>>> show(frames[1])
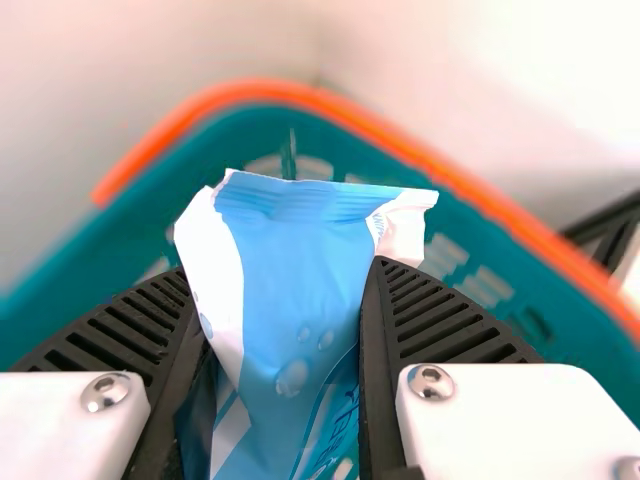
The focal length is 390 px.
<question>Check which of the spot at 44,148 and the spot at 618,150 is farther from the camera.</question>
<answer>It's the spot at 618,150.</answer>
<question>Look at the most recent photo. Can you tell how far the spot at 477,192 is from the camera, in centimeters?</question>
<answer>It's about 20.2 centimetres away.</answer>
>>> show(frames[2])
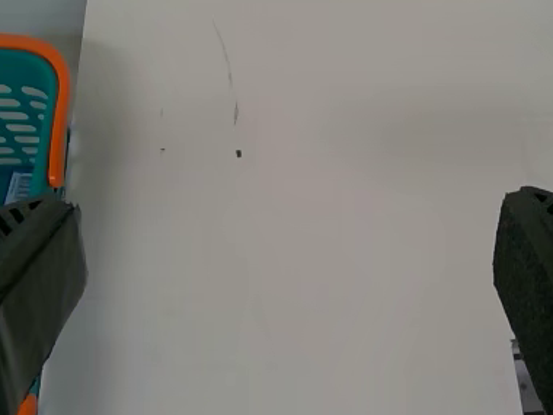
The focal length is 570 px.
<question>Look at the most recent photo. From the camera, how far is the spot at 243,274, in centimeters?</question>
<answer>40.9 centimetres or so.</answer>
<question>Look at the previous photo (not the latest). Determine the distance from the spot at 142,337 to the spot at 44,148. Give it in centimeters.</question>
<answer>About 21.8 centimetres apart.</answer>
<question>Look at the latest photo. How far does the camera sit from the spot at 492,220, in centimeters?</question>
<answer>The spot at 492,220 sits about 42.4 centimetres away.</answer>
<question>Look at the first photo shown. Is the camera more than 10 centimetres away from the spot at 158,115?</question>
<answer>Yes.</answer>
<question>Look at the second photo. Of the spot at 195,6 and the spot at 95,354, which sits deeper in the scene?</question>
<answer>The spot at 195,6 is farther.</answer>
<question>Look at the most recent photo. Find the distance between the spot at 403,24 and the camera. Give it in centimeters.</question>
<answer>I'd say 48.6 centimetres.</answer>
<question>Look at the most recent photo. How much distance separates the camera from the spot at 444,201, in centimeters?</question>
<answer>Close to 42.9 centimetres.</answer>
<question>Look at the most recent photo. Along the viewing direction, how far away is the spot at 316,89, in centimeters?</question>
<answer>It's about 46.1 centimetres away.</answer>
